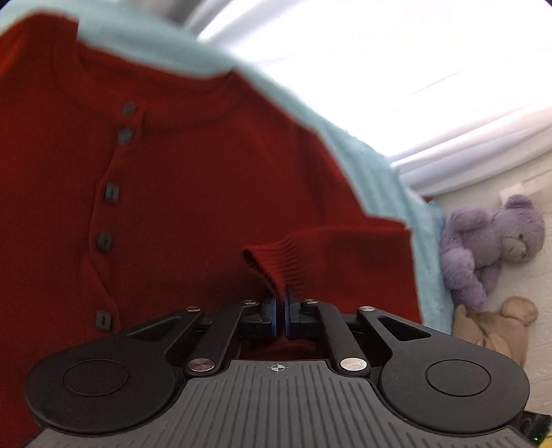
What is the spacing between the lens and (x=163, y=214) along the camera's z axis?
5.73 inches

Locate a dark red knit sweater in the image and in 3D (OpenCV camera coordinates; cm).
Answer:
(207,179), at (-5.0, -3.6, 17.5)

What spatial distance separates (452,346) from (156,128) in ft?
0.657

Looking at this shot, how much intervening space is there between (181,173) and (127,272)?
0.247ft

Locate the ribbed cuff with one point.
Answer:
(276, 262)

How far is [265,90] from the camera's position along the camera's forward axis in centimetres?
25.0

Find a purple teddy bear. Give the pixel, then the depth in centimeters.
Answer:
[497, 241], 43.6 centimeters

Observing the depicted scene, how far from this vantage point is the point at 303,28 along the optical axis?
279 mm

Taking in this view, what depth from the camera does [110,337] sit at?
0.065 m

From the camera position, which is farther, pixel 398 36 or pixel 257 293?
pixel 398 36

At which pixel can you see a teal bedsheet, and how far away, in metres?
(383, 172), 0.405 metres

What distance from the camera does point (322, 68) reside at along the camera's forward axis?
35.4 centimetres

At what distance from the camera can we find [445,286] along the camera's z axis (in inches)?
18.77

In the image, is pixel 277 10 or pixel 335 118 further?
pixel 335 118

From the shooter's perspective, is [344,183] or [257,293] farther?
[344,183]

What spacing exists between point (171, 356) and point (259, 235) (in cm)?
13.0

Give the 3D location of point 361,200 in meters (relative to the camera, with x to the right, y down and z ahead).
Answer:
(0.104, -0.038, 0.314)

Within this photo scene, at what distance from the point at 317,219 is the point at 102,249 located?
184mm

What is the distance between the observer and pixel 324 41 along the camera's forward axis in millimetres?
303

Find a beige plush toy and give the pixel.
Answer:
(497, 327)

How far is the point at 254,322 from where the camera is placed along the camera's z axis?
94mm

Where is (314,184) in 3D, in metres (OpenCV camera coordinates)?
(0.035, -0.045, 0.253)
